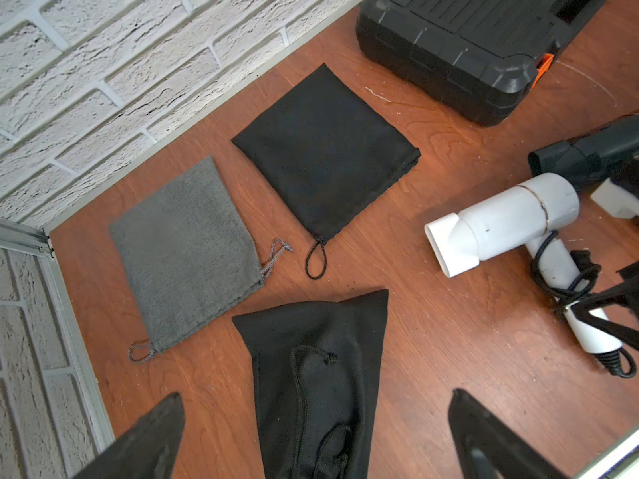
The distance from the camera to the dark teal dryer at (621, 137) is 12.8 inches.
The distance from the camera to point (92, 374) is 15.8 inches.
Of point (386, 250) and point (489, 462), the more remote from the camera is point (386, 250).
From the look of it, point (589, 45) is 16.9 inches from the camera.
Relative to the camera, point (579, 103) sits at a depth of 16.0 inches.
The depth of point (46, 314) is 17.6 inches.
